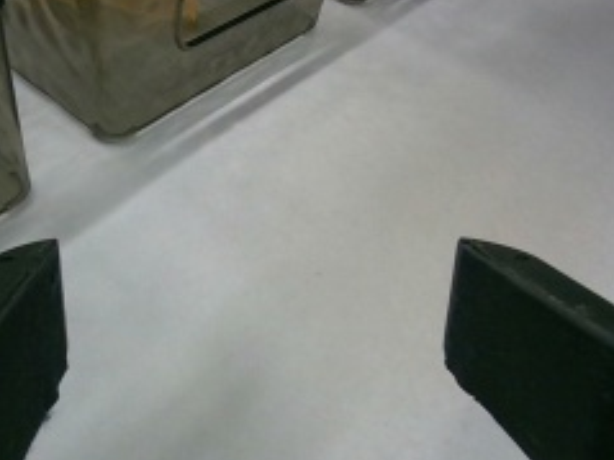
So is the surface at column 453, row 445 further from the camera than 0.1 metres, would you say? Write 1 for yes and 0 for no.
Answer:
1
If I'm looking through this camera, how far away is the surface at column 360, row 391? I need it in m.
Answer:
Roughly 0.178 metres
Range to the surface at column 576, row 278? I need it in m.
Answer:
Roughly 0.233 metres
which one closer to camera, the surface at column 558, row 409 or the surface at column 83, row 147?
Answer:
The surface at column 558, row 409
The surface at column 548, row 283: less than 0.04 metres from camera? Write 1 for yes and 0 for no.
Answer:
0
